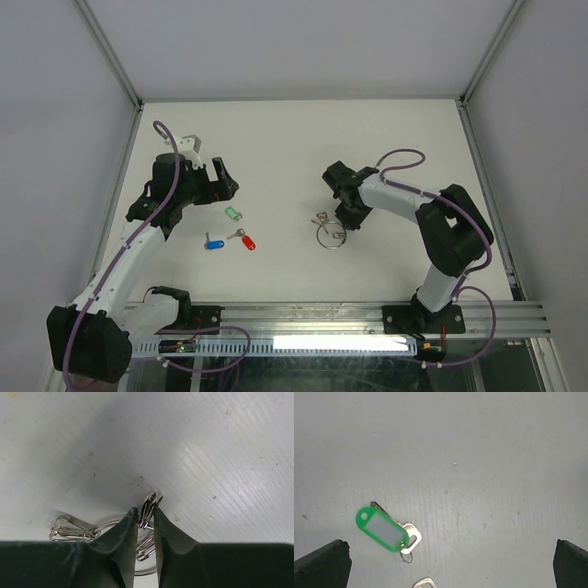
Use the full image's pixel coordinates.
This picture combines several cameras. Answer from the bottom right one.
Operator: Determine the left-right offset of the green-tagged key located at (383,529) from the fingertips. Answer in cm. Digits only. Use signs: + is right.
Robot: -5.8
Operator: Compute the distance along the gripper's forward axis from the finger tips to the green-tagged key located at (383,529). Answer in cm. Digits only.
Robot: 8.3
